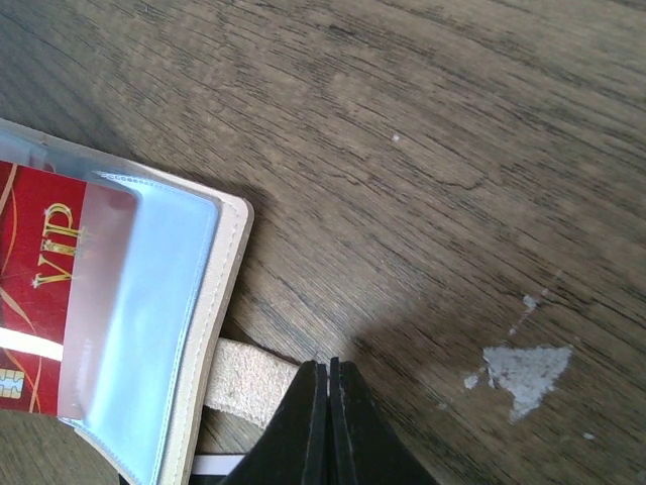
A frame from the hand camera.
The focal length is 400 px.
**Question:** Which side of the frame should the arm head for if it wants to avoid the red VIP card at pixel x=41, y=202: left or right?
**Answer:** right

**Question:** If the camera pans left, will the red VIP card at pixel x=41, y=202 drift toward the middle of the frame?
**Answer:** yes

